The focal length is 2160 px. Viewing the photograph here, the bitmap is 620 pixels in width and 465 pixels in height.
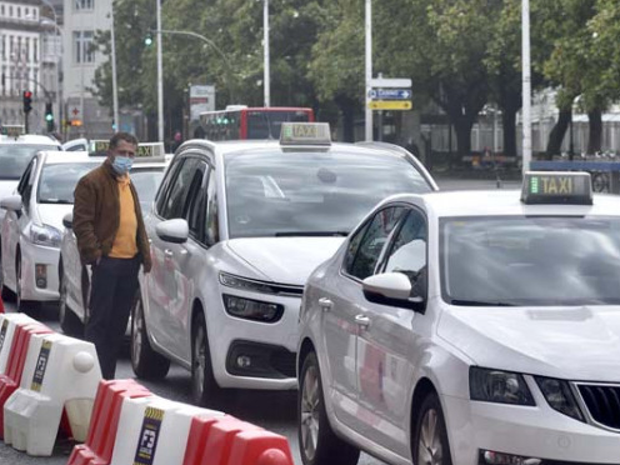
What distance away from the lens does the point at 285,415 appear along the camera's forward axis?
12740 mm

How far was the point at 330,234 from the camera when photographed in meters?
13.3

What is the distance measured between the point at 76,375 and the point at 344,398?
6.10 feet

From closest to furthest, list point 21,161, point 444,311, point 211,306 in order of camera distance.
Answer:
point 444,311, point 211,306, point 21,161

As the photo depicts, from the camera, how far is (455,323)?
28.4 feet

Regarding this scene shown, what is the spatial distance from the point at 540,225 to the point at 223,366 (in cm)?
324

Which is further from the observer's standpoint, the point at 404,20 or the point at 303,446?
the point at 404,20

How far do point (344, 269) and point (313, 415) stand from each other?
0.73 m

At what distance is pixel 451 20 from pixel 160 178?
166 ft

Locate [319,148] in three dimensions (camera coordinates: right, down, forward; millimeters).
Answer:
(62, -557, 14229)

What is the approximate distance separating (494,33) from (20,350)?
5718cm

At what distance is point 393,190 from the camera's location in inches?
543

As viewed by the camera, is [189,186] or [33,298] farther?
[33,298]

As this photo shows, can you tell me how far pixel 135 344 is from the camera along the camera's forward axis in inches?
591

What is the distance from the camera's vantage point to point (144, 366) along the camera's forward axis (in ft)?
48.3

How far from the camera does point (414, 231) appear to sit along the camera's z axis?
9.67m

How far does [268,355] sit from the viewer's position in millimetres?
12259

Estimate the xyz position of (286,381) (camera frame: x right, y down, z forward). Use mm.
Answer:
(-131, 846, 12238)

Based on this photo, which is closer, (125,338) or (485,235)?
(485,235)

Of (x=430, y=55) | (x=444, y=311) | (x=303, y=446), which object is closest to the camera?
(x=444, y=311)

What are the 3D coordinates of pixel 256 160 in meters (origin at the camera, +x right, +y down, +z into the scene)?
(-0.34, -0.46, 13.95)

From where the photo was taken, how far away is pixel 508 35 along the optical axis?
66.6m

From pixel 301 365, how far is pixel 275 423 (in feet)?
5.60
